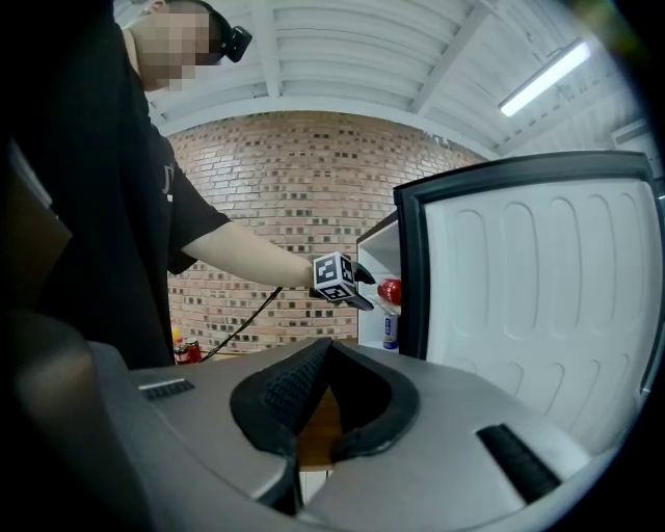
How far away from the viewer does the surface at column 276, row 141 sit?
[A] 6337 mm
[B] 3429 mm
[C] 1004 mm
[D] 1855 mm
C

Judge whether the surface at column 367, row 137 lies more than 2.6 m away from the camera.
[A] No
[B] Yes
A

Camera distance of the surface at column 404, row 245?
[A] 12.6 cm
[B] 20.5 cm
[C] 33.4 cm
B

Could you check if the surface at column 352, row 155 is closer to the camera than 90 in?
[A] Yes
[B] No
A

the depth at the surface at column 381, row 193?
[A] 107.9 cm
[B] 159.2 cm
A

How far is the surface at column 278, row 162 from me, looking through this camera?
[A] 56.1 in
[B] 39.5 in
B

